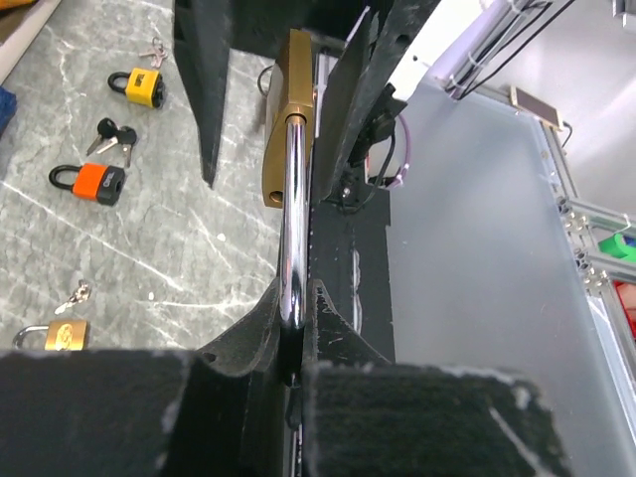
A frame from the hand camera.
farther from camera (the point at <123, 238> vs the point at <535, 246>):
The point at <535, 246>
measured distance the point at <188, 251> to the point at <146, 279>:
5.5 cm
the point at <426, 129> or the point at <188, 251> in front:
The point at <188, 251>
the point at <59, 229> observed depth:
41.2 cm
